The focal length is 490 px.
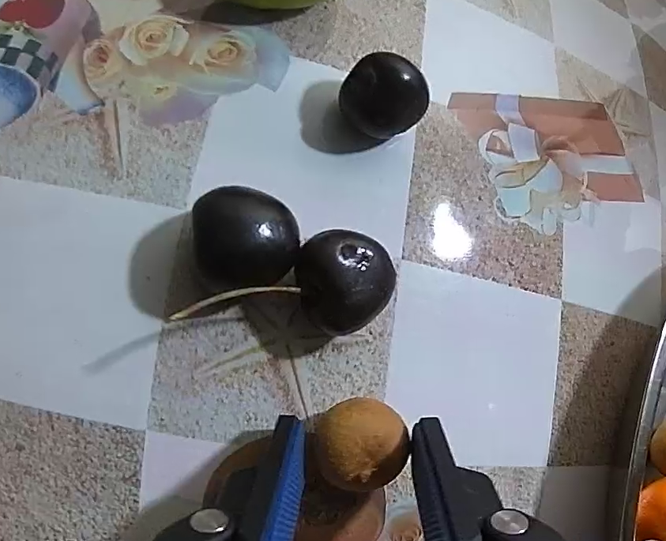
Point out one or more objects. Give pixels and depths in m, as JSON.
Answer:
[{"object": "table", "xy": [31, 260], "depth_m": 0.118}]

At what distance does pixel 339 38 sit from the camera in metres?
0.161

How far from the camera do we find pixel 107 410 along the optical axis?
0.380 feet

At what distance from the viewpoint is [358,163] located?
0.152 meters

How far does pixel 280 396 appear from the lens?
0.429 ft

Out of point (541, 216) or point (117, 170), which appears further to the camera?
point (541, 216)

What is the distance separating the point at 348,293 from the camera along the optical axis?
123 mm

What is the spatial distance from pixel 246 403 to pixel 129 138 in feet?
0.278

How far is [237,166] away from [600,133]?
0.529 feet

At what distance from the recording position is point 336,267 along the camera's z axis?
0.401 feet

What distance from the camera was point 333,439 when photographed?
11.4 cm

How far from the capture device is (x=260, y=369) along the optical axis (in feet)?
0.429

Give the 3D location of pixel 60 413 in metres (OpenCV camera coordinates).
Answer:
(-0.074, 0.037, 0.112)

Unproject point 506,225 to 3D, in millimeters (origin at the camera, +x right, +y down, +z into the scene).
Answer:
(62, -17, 165)

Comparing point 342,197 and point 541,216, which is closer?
point 342,197

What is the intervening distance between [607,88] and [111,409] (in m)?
0.248

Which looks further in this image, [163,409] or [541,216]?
[541,216]

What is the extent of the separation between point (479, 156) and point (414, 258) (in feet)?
0.162
